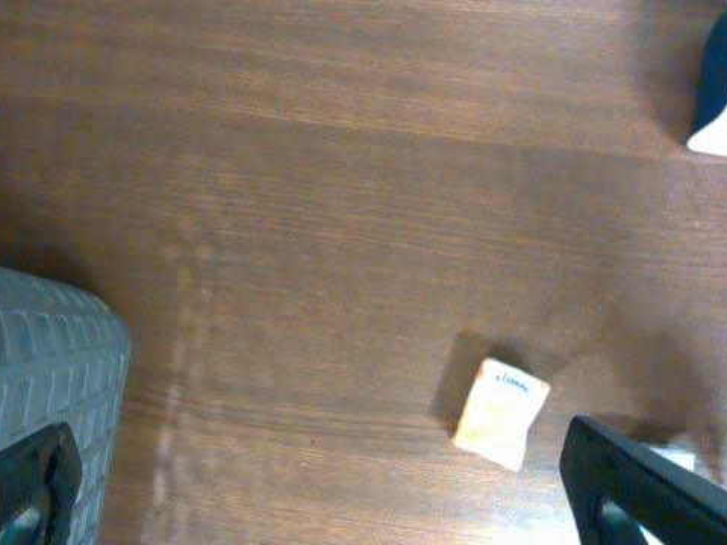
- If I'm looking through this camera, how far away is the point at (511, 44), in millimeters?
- 453 millimeters.
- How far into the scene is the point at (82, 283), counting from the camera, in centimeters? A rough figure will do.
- 42 centimeters.
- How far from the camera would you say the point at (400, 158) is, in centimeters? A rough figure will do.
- 44 centimeters.
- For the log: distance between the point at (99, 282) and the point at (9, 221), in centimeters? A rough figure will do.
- 10 centimeters.
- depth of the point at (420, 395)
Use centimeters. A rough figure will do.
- 42 centimeters.
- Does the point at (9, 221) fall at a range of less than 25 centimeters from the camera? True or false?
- False.
